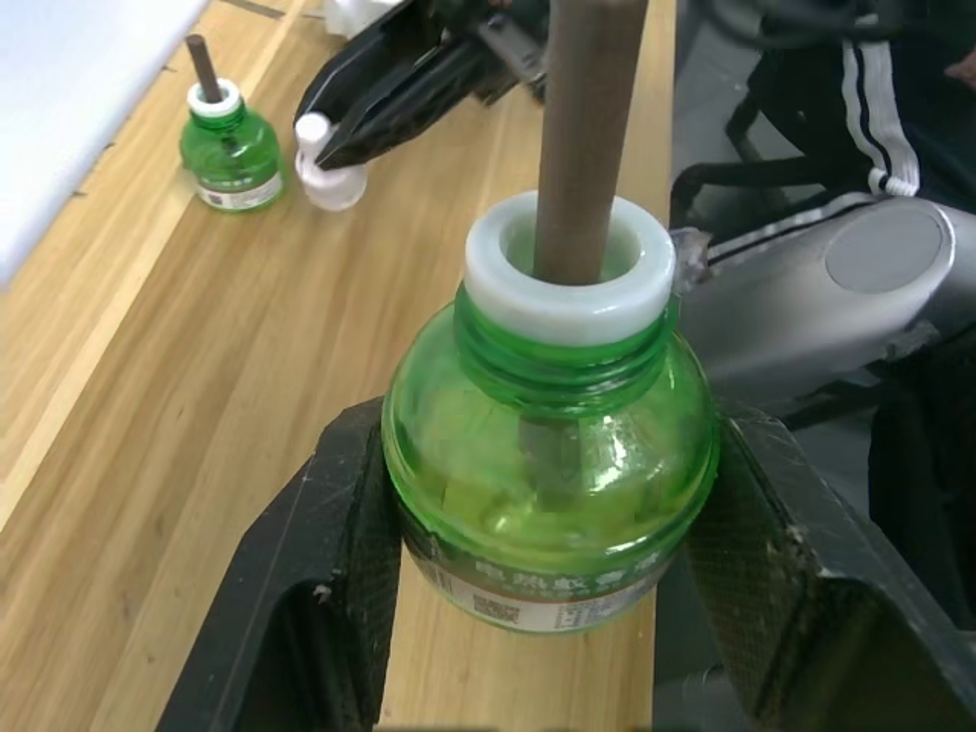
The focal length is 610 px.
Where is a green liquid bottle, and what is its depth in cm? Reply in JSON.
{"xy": [229, 145], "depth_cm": 26.9}
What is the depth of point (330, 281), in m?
0.286
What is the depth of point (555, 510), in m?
0.066
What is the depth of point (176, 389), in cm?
25.6
